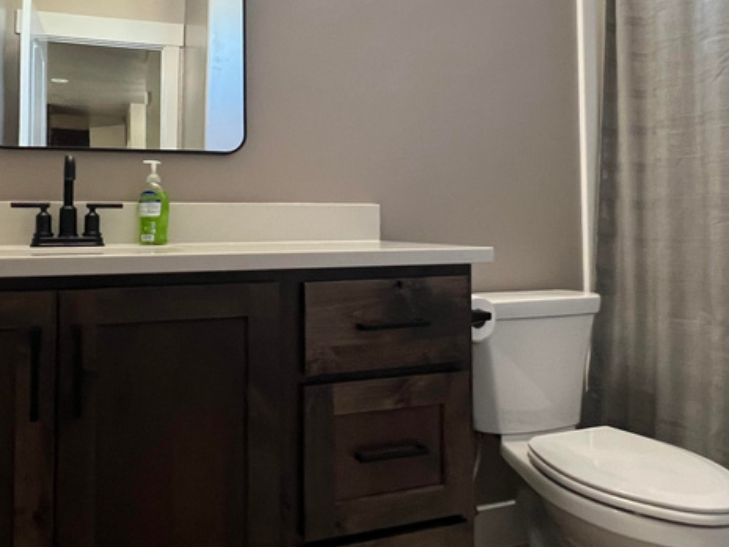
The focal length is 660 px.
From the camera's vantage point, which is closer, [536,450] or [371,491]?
[371,491]

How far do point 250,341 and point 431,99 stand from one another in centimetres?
101

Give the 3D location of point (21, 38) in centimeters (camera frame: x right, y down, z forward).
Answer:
(-79, -54, 144)

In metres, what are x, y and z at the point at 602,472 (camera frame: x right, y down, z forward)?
(0.47, 0.39, 1.41)

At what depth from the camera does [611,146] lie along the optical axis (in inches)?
78.8

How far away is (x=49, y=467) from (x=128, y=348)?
0.20m

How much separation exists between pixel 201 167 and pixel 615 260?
4.04 ft

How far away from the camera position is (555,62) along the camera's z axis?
2.00 meters

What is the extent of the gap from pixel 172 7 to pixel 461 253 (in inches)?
36.5

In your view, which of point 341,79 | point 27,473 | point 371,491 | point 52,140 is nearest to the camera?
point 27,473

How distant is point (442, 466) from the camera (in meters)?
1.31

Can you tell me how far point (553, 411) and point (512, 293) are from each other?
330 mm

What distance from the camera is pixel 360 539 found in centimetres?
124

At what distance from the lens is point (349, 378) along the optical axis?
3.97 feet

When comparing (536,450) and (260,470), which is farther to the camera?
(536,450)

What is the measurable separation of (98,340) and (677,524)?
1060mm

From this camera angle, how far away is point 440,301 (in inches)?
50.8

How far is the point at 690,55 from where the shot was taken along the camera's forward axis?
5.78ft

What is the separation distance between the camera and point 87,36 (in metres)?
1.49

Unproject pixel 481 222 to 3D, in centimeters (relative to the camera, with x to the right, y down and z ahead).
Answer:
(34, -16, 194)

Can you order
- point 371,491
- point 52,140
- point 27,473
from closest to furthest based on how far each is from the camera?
point 27,473, point 371,491, point 52,140

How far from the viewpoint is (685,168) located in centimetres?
178

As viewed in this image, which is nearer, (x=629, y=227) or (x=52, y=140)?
(x=52, y=140)
